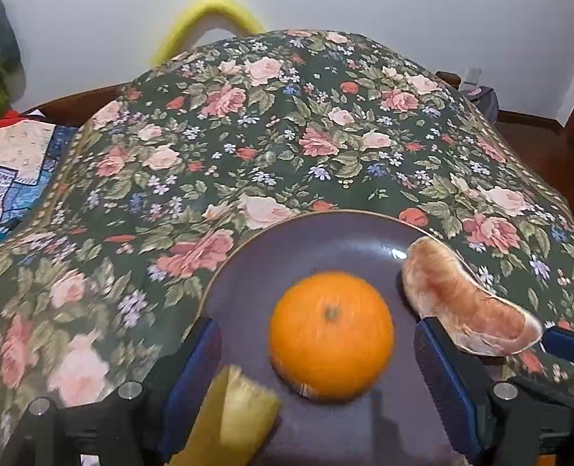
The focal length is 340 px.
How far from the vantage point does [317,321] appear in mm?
157

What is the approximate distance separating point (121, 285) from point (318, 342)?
15.2 cm

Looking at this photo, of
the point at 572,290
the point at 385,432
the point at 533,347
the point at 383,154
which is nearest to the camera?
the point at 385,432

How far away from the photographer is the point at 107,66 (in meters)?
1.152

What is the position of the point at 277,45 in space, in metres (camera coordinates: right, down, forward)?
(-0.021, -0.296, 0.479)

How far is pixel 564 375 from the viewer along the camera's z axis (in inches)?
6.73

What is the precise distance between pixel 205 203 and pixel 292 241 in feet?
0.428

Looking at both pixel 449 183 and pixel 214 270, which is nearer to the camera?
pixel 214 270

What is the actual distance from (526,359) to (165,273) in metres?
0.268

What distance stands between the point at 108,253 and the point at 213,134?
0.221 m

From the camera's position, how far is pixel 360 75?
0.479m

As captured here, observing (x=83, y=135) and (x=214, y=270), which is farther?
(x=83, y=135)

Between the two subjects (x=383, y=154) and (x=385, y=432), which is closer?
(x=385, y=432)

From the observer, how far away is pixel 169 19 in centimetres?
107.1

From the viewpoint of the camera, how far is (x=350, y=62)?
1.613 ft

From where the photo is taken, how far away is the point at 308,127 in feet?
1.346

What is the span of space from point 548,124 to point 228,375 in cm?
246.7

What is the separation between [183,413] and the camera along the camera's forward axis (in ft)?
0.248

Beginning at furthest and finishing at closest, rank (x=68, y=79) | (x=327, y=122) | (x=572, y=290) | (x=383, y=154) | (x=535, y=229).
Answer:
(x=68, y=79) > (x=327, y=122) > (x=383, y=154) > (x=535, y=229) > (x=572, y=290)

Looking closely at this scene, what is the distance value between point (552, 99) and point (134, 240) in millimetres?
2387

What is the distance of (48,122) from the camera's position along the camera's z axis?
67.4cm

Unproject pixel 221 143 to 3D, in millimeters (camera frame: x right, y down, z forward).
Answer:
(-81, -108, 395)

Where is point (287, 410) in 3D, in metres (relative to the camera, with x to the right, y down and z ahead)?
(-0.001, 0.100, 0.174)
